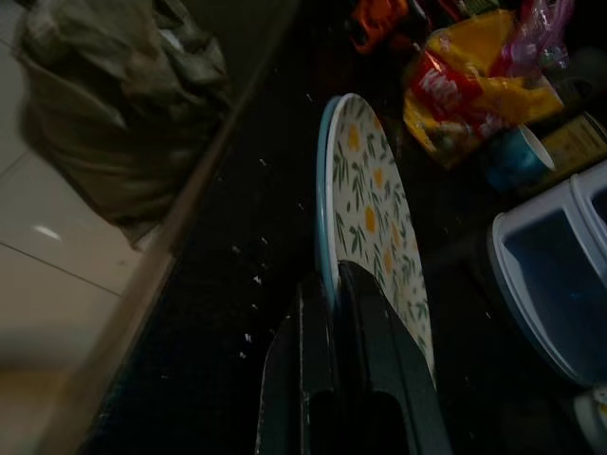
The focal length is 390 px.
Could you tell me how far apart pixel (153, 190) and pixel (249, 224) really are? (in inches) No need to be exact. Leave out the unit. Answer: 37
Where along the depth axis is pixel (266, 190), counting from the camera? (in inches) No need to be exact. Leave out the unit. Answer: 11
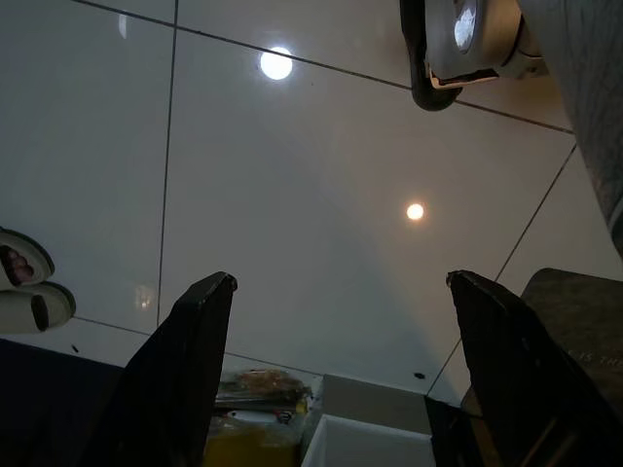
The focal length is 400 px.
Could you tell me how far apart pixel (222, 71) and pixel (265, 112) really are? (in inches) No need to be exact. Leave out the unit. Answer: 3
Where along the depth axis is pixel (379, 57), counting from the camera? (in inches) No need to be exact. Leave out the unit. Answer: 21
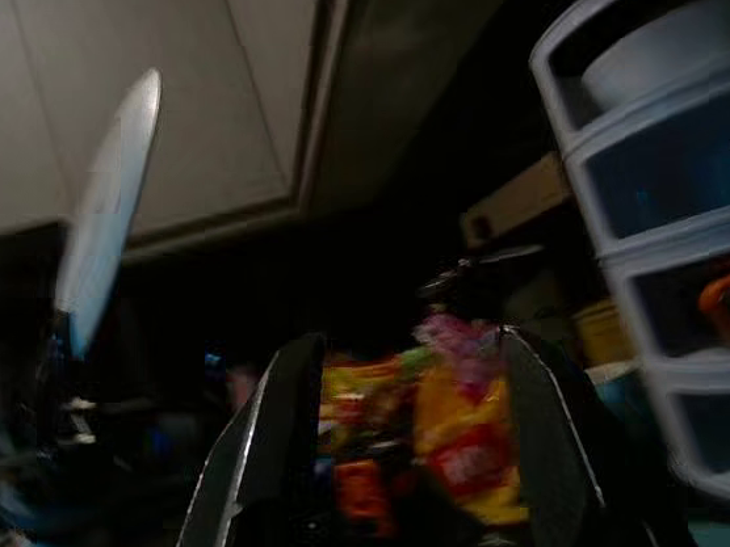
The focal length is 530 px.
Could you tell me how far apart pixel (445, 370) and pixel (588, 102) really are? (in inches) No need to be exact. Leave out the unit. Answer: 12
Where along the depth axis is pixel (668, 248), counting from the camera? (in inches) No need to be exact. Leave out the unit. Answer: 16
